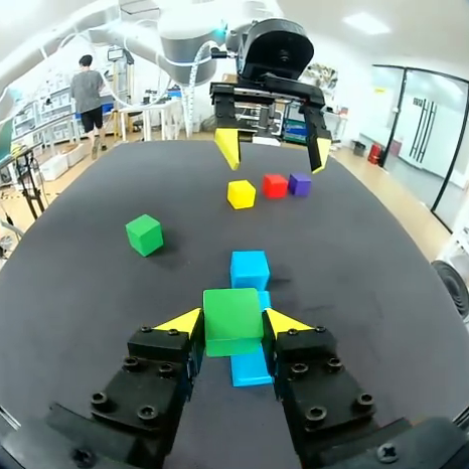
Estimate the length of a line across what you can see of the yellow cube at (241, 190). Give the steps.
True span ≈ 4.2 cm
Edges: (241, 180), (241, 208)
Span in pixels = 208 − 180 = 28 px
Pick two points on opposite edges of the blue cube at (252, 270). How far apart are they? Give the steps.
True span ≈ 3.4 cm
Edges: (230, 270), (269, 270)
Span in pixels = 269 − 230 = 39 px
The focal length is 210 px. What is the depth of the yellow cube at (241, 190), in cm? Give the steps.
Depth = focal length × true span / span in pixels = 210 × 4.2 / 28 = 31.5 cm
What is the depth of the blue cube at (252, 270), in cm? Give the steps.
Depth = focal length × true span / span in pixels = 210 × 3.4 / 39 = 18.3 cm
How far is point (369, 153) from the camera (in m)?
3.75
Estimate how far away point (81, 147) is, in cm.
234.4
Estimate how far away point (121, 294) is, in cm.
17.6
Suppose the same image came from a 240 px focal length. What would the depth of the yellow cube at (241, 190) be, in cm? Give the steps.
Depth = focal length × true span / span in pixels = 240 × 4.2 / 28 = 36.0 cm
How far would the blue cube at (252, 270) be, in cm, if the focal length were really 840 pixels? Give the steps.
Depth = focal length × true span / span in pixels = 840 × 3.4 / 39 = 73.2 cm
